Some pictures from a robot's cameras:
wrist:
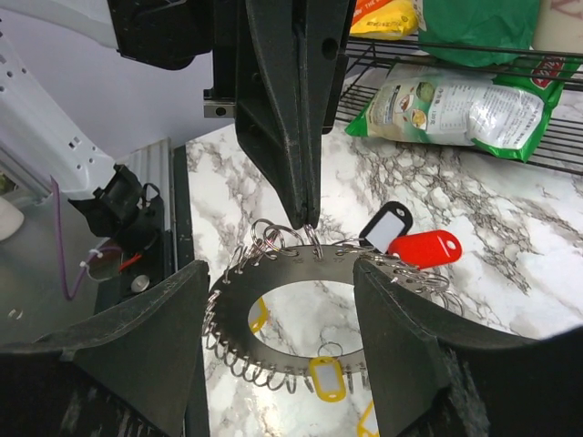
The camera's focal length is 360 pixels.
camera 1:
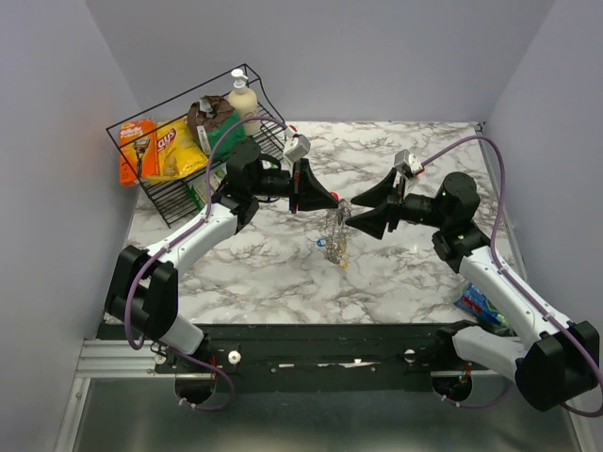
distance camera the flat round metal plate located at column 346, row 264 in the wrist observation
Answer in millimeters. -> ~177 mm
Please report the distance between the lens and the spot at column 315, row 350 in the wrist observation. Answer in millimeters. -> ~409 mm
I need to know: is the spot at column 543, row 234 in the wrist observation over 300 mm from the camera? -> yes
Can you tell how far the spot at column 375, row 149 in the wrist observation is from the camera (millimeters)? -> ~594 mm
